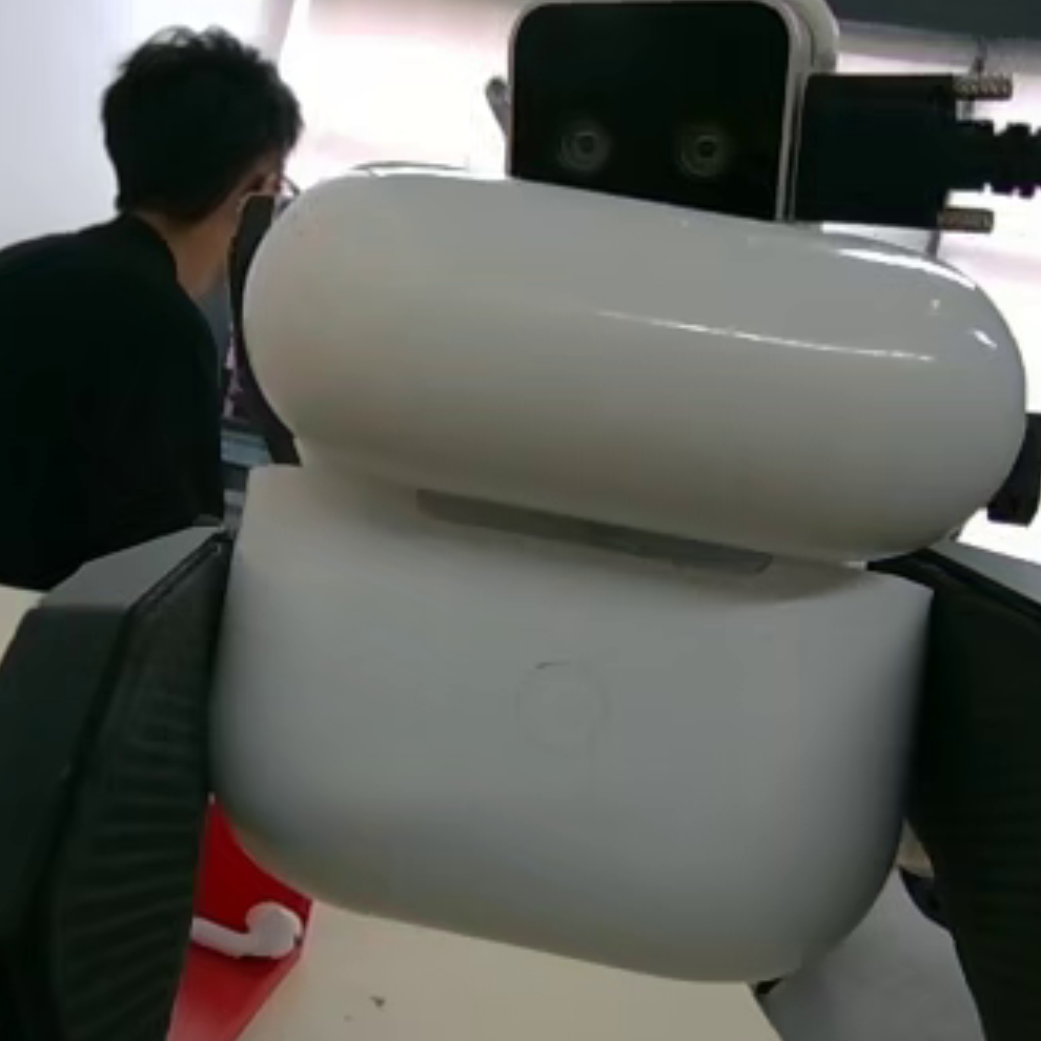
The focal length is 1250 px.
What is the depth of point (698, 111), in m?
0.176
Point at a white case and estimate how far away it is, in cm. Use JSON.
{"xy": [613, 566], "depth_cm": 8.6}
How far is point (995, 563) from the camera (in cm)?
8.8
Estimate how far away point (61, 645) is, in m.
0.075
